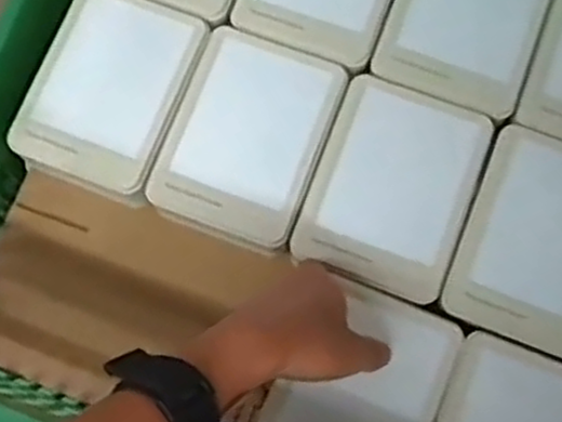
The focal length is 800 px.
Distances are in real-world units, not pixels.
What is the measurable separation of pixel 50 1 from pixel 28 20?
0.029m

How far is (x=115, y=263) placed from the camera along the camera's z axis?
22.80 inches

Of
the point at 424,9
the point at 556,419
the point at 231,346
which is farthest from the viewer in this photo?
the point at 424,9

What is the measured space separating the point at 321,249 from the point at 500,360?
0.444 ft

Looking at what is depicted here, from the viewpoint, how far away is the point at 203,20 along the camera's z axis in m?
0.576

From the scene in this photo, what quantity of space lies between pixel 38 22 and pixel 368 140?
25.7 centimetres

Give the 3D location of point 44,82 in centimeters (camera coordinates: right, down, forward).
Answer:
(-16.8, -9.1, 56.2)

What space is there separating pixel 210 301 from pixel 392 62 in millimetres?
211

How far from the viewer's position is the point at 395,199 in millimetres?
546

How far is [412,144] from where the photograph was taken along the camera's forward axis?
553 millimetres

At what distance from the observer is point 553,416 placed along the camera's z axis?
506mm

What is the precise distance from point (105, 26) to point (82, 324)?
0.213 meters

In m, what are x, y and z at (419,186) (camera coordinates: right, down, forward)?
(0.093, -0.016, 0.546)

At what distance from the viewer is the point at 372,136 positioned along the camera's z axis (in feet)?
1.824

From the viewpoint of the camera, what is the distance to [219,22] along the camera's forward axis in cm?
57.7

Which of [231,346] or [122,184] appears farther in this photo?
[122,184]

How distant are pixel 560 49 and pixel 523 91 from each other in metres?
0.037

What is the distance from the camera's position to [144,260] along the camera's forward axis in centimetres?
57.8

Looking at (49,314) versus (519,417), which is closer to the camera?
(519,417)

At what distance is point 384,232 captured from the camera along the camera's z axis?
1.776 ft

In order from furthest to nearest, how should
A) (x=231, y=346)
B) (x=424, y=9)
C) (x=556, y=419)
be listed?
(x=424, y=9) → (x=556, y=419) → (x=231, y=346)

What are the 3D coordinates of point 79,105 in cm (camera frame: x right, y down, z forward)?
(-14.1, -7.4, 55.6)

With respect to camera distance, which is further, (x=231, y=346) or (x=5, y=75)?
(x=5, y=75)
